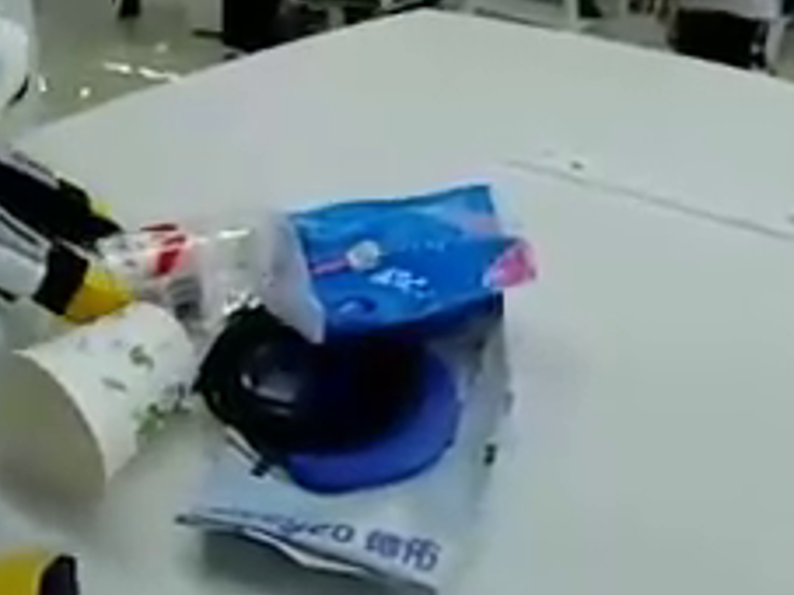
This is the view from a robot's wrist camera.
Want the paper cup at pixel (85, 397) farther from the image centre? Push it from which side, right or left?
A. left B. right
B
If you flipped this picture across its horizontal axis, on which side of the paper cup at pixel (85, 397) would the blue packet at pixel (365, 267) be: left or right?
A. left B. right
B
